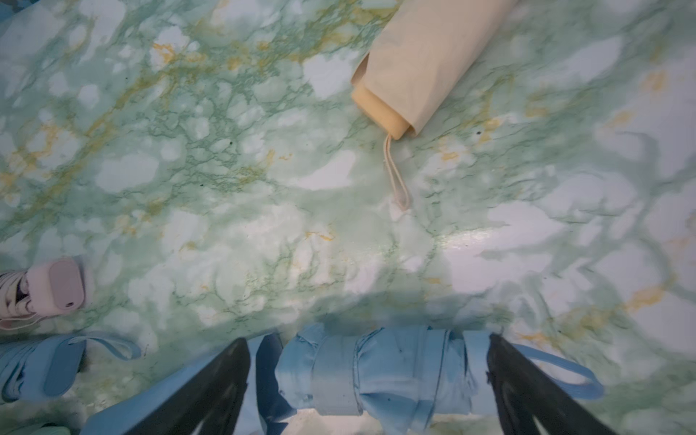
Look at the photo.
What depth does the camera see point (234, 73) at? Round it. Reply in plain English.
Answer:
The camera is 24 cm from point (234, 73).
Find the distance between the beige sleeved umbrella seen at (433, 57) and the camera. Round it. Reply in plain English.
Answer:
The beige sleeved umbrella seen at (433, 57) sits about 17 cm away.
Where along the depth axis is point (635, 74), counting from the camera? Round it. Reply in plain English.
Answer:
Roughly 18 cm.
